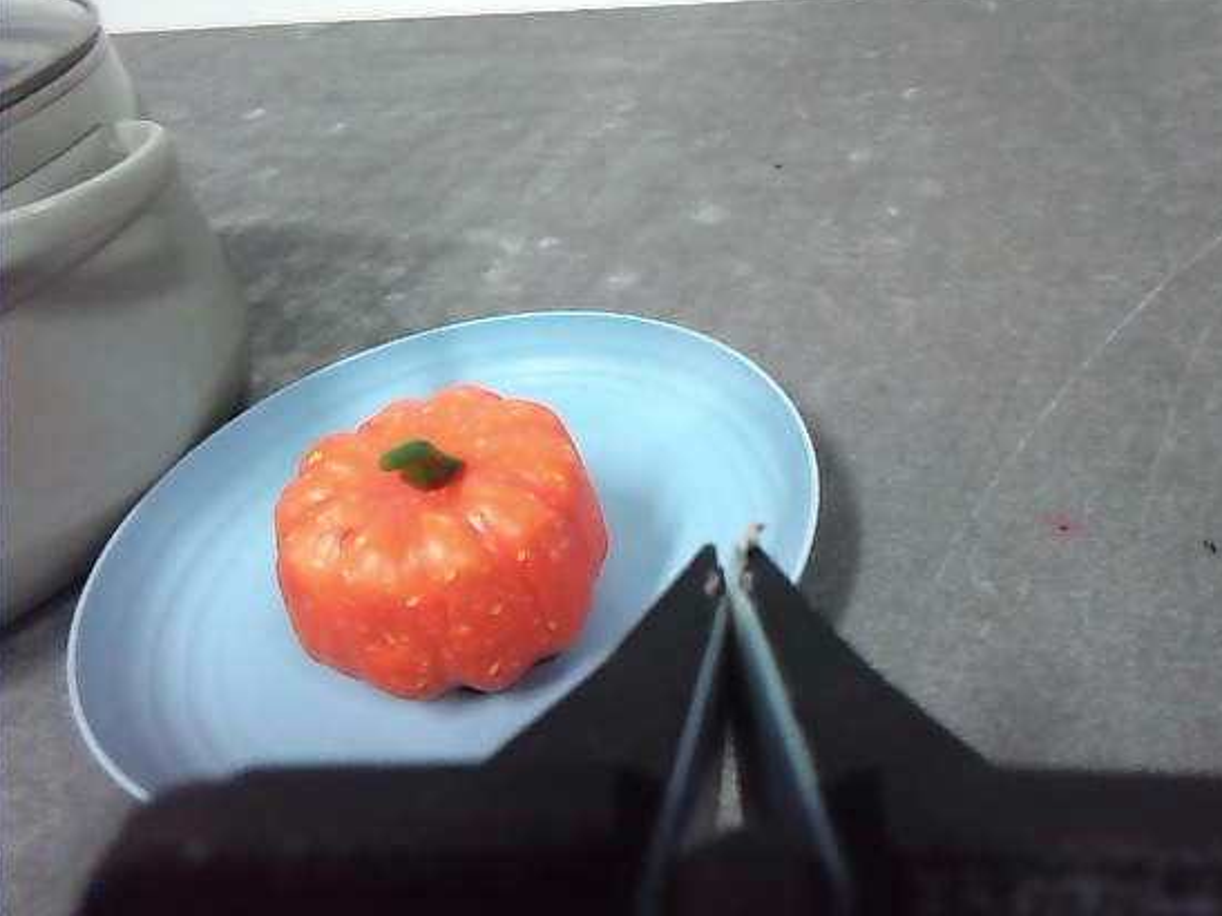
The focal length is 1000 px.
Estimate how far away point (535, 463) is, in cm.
24.5
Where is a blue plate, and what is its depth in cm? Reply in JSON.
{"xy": [193, 682], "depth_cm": 26.6}
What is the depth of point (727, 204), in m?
0.47
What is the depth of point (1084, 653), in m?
0.25
